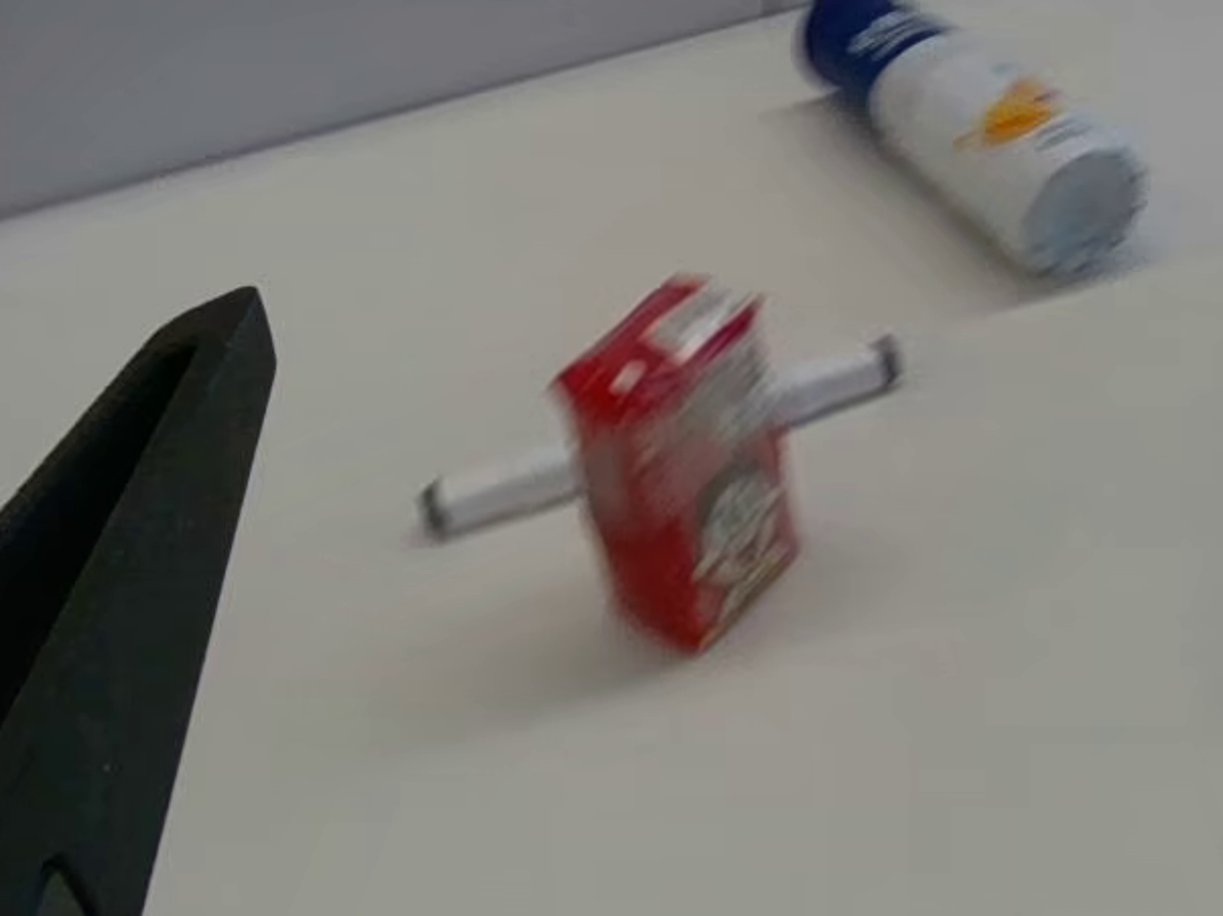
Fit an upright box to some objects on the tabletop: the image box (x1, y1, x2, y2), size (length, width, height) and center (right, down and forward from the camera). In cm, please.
- red box: [555, 276, 796, 652], [5.1, 2.5, 8.6], [2.0, 0.8, 32.5] cm

